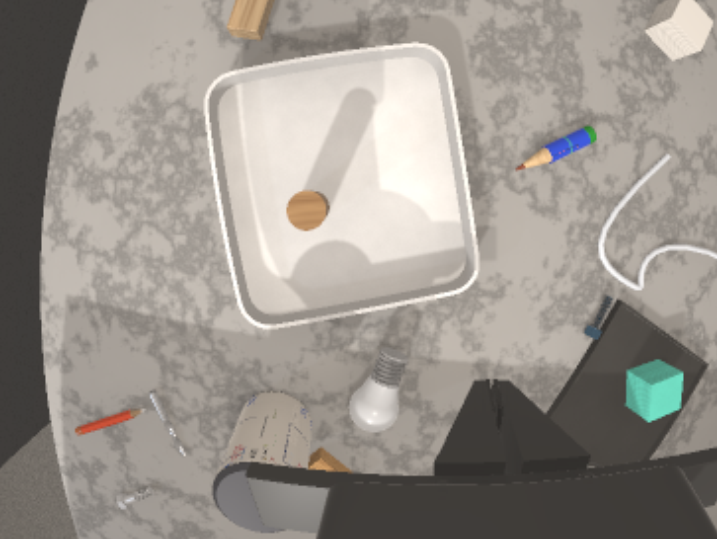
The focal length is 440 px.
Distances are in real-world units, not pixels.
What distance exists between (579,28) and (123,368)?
0.547 meters

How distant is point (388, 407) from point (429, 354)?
0.065m

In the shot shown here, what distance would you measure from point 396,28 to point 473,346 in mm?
291

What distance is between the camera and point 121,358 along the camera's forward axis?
0.379 m

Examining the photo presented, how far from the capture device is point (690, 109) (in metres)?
0.356

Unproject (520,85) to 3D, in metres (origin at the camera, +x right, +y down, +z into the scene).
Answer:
(0.141, -0.164, 0.349)

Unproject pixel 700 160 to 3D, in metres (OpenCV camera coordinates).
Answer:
(0.368, -0.115, 0.366)

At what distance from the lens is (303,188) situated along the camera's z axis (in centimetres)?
35.6

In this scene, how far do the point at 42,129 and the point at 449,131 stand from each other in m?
0.645

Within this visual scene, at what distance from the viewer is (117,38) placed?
1.079ft

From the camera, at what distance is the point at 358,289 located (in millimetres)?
372

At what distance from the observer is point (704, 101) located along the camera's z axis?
35.4cm

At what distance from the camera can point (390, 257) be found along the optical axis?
0.368m

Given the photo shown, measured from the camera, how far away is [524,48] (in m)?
0.343
